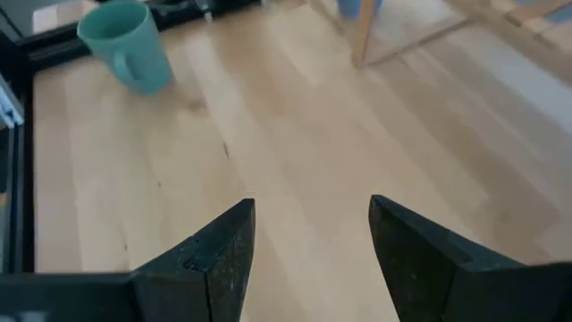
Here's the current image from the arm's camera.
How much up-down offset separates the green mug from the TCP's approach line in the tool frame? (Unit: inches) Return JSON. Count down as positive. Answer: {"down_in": -2.7}
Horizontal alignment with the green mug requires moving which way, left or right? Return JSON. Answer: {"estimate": "left"}
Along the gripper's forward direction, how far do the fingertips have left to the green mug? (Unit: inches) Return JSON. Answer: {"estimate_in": 10.8}
